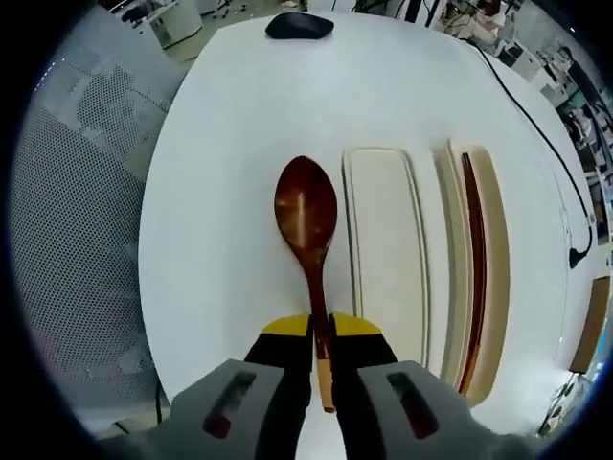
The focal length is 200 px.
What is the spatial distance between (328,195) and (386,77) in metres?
0.170

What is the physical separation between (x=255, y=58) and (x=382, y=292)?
0.290m

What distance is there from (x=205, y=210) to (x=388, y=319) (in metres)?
0.156

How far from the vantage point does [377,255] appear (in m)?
0.132

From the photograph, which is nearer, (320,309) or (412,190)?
(320,309)

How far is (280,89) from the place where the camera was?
0.169 m

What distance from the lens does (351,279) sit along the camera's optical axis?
0.422ft

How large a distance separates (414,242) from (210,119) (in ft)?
0.698

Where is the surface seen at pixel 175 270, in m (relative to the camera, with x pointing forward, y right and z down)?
(0.129, -0.112, 0.038)

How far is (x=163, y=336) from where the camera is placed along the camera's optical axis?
115mm

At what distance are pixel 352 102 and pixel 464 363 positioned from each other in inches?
9.50

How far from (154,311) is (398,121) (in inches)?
10.96

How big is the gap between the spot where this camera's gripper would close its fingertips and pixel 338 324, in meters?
0.037

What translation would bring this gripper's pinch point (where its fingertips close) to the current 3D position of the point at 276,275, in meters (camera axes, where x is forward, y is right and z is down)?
(0.002, -0.039, -0.021)

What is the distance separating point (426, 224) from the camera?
0.449 ft

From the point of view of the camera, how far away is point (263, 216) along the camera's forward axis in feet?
0.455

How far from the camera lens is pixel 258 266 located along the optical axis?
131 millimetres

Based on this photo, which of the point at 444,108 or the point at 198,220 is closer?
the point at 198,220

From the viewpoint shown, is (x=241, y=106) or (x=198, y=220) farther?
(x=241, y=106)

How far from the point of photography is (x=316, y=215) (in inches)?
5.04

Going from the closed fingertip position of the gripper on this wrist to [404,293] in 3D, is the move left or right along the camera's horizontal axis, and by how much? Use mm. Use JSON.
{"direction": "right", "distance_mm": 49}

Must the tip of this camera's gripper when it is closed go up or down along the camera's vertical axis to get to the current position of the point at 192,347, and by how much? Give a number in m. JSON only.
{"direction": "down", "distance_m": 0.043}

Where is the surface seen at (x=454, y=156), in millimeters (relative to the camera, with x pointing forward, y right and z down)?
(127, 108, -52)

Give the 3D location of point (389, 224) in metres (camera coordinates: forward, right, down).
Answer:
(0.137, 0.050, 0.001)

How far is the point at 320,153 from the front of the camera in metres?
0.150
